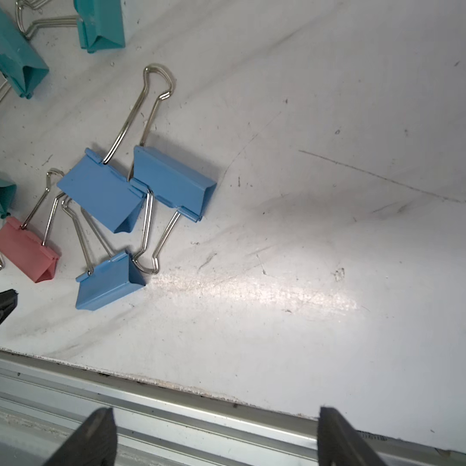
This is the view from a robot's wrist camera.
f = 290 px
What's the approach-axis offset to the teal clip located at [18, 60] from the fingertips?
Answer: 0.153 metres.
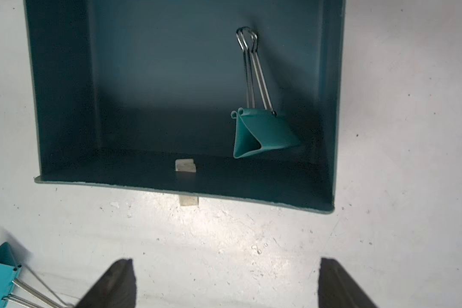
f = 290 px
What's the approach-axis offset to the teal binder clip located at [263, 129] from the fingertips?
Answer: 0.102 metres.
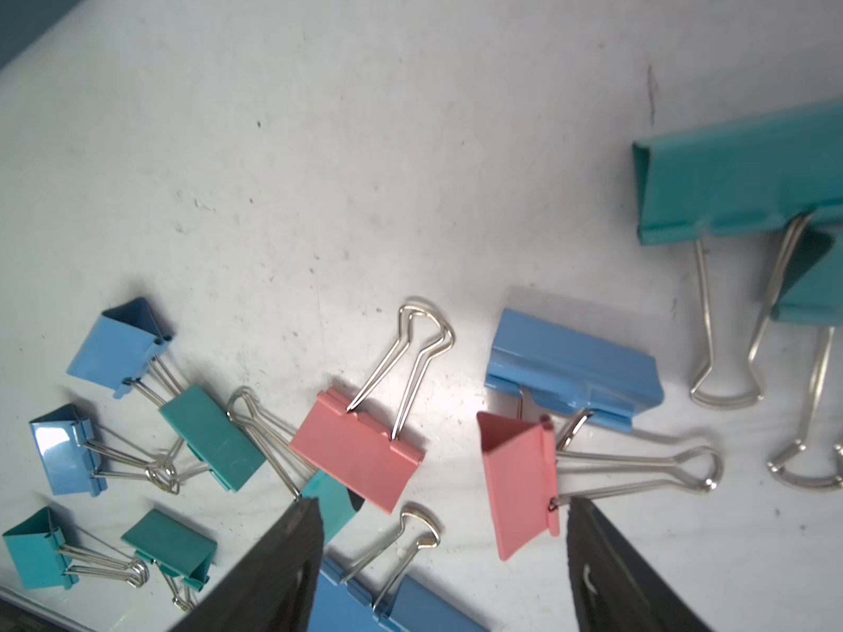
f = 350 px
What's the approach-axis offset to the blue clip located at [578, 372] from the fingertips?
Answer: 0.029 metres.
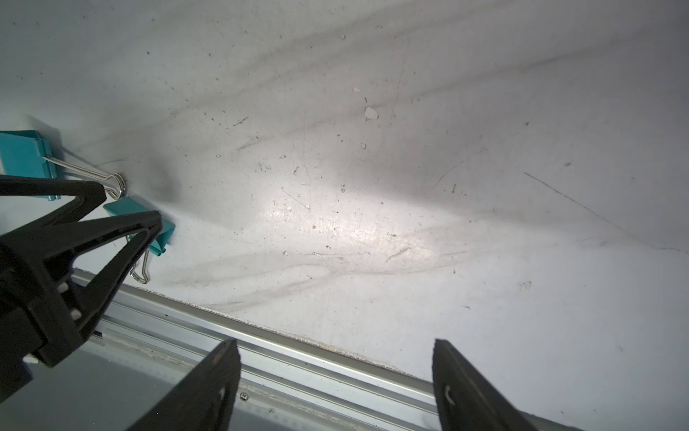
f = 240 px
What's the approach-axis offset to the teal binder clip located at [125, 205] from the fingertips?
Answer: 0.121 metres.
